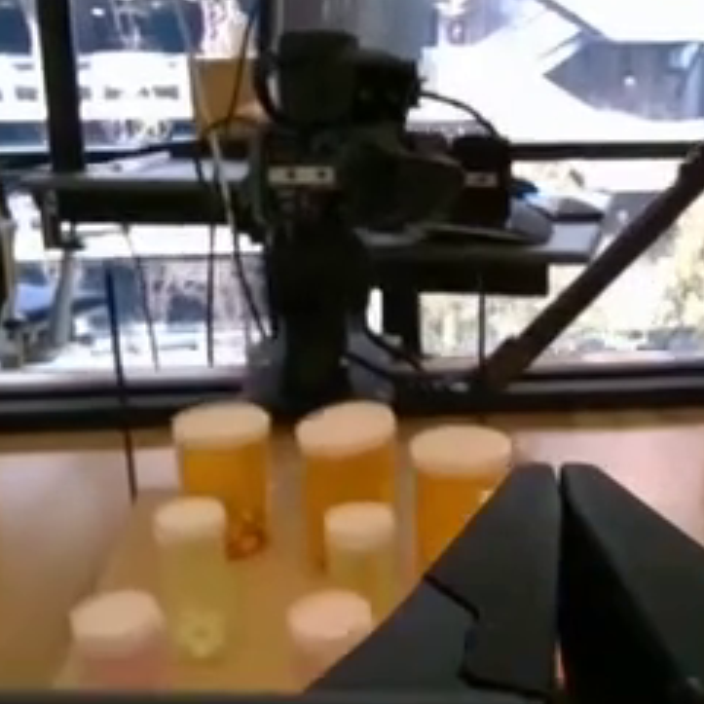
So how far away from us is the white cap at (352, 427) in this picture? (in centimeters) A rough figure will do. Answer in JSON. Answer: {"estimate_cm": 44}
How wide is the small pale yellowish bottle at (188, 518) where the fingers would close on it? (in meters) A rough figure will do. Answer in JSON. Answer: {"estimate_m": 0.03}
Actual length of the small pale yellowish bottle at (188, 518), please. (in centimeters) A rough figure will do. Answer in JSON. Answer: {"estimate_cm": 7}
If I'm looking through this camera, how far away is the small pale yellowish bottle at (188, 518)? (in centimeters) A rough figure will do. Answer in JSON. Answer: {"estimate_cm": 37}
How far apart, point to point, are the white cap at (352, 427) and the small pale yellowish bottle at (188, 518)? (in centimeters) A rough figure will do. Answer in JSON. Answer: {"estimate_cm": 10}
